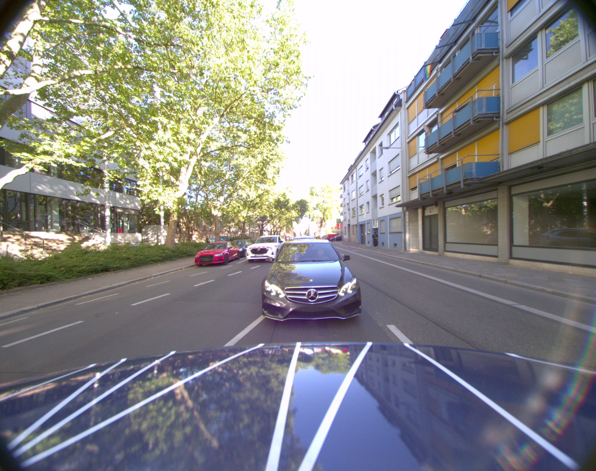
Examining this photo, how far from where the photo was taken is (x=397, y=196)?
18994 mm

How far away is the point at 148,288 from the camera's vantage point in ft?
25.4

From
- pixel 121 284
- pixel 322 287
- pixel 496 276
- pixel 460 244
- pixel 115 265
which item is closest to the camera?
pixel 322 287

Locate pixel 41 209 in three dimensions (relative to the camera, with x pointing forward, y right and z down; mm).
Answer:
(18403, -22654, -2501)

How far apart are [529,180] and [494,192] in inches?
63.9

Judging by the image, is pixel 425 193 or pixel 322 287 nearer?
pixel 322 287

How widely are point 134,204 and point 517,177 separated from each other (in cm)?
3494

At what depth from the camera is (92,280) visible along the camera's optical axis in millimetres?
8606

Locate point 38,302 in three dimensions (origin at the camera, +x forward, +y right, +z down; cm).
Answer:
(589, -735, 183)

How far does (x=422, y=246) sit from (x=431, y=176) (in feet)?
18.3

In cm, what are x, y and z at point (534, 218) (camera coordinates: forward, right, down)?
(1268, 1426, -118)

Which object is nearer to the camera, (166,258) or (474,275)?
(474,275)

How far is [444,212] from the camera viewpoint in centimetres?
1282

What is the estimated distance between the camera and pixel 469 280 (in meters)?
7.80

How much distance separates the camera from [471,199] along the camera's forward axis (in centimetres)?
1084

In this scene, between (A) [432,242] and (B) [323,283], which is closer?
(B) [323,283]

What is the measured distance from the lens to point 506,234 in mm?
8877

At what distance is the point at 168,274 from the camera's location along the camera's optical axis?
10456 mm

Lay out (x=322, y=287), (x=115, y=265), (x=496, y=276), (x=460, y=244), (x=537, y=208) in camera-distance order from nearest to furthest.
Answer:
(x=322, y=287)
(x=496, y=276)
(x=115, y=265)
(x=460, y=244)
(x=537, y=208)

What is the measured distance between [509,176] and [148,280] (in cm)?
1489

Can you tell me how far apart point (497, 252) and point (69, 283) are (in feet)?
57.9

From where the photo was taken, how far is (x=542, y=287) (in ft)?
20.0

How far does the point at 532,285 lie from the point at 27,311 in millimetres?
14013
